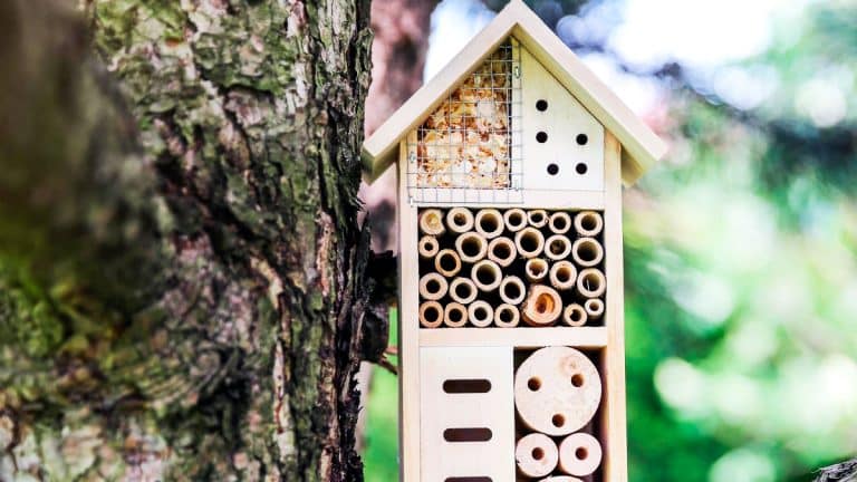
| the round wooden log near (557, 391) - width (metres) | 0.044 |
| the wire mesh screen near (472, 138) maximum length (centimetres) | 8.8 |
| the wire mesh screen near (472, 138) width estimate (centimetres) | 5.3 |
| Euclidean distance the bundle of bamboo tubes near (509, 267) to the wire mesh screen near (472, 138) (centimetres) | 6.8 |
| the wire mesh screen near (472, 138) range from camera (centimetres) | 67.6 |
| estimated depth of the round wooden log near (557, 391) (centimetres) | 66.3 |
